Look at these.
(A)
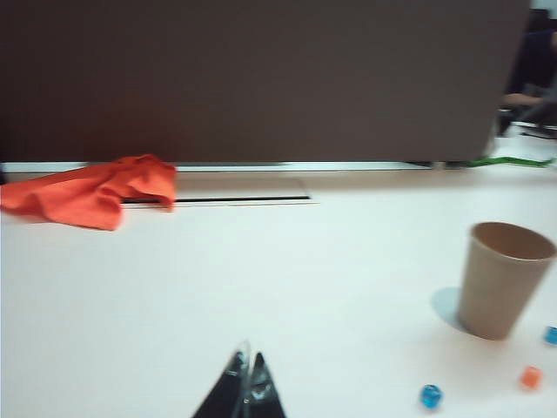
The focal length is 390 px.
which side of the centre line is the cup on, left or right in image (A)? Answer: right
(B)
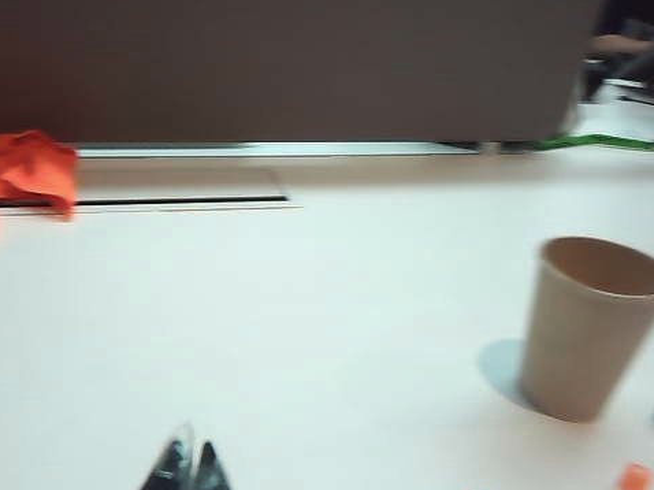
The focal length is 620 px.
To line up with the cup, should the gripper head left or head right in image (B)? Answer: right
